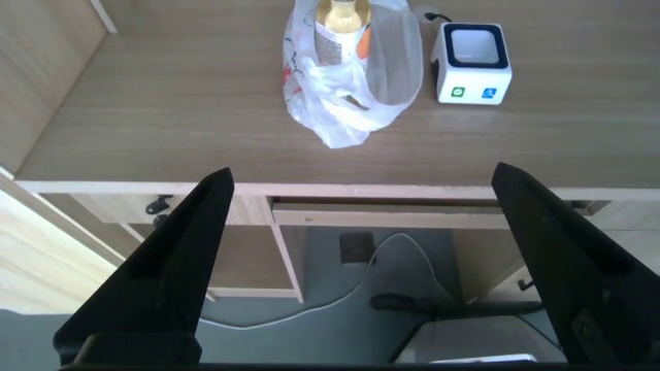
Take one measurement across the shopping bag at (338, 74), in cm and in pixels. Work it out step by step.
Actual size ≈ 20.5 cm
Edges: (284, 74), (422, 74)
Size in pixels = 422 - 284 = 138 px
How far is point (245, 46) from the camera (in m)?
0.599
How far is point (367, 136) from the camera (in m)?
0.482
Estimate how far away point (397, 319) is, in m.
1.031
